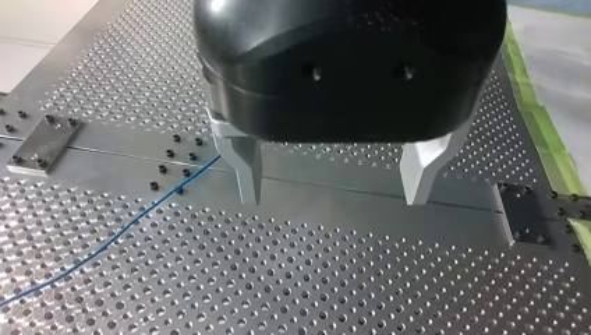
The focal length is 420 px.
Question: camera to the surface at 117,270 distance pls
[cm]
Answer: Roughly 44.1 centimeters from the viewpoint.

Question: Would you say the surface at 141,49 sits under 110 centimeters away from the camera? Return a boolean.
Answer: True

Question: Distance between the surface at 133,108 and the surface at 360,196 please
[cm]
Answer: Close to 35.0 centimeters.

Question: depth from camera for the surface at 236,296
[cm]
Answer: It's 43.5 centimeters away.

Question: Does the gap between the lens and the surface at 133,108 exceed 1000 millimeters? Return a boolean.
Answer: False

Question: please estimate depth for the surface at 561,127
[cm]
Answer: 70.7 centimeters.

